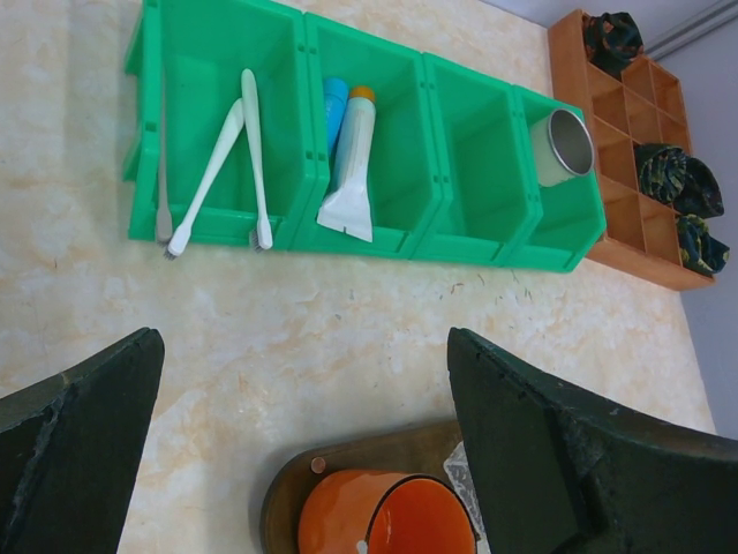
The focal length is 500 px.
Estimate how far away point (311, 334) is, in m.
0.417
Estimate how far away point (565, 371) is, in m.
0.568
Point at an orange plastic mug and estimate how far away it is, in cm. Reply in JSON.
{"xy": [374, 513], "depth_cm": 27.8}
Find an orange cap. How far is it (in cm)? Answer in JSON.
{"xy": [360, 92], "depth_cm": 46.2}
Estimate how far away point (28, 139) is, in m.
0.341
